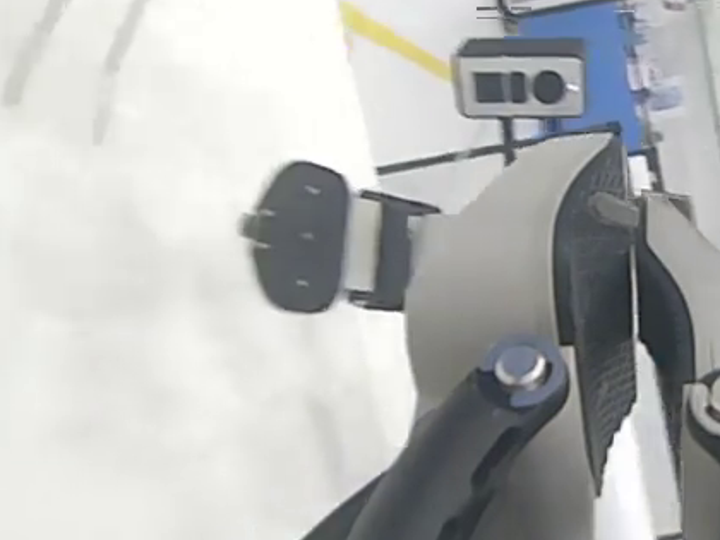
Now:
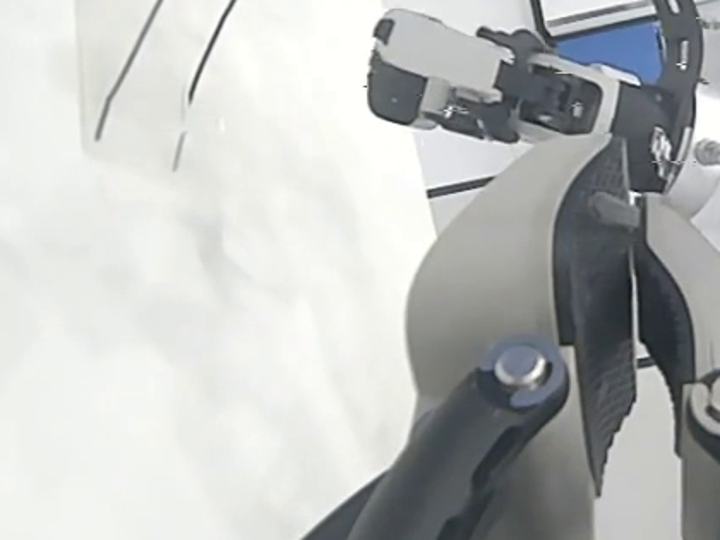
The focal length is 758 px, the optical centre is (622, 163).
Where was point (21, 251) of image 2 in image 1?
out of view
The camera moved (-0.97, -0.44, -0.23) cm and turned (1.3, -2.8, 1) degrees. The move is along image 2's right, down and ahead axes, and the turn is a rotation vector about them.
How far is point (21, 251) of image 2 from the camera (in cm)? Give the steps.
Match in image 1: out of view, so can't triangulate
Depth by eye: about 26.7 cm
